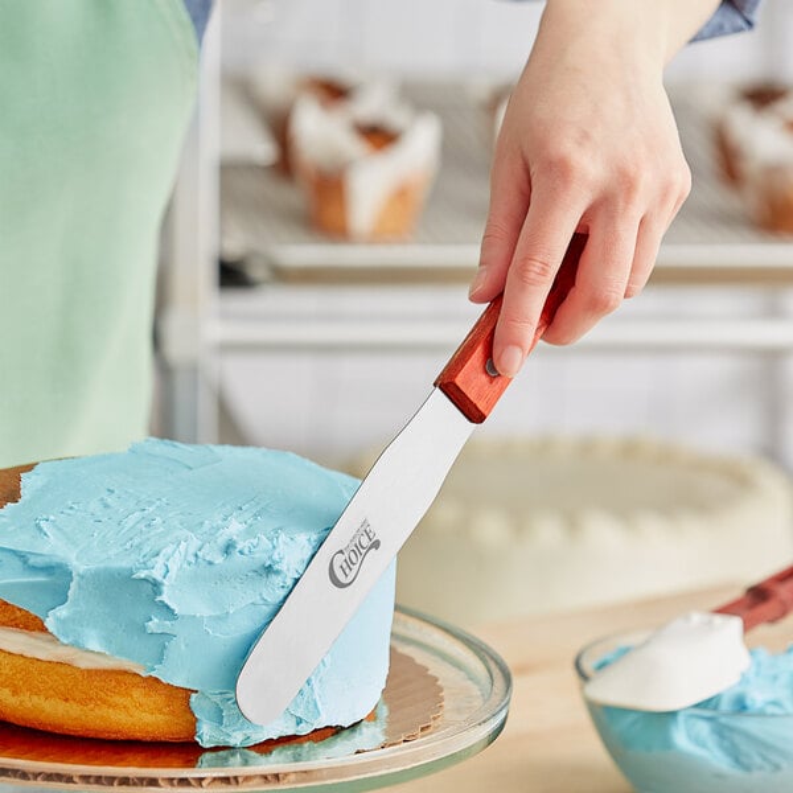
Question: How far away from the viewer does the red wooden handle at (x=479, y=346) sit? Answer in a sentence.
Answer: The image puts the red wooden handle at (x=479, y=346) at a depth of 84.9 cm.

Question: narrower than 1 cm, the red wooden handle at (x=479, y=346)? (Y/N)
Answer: N

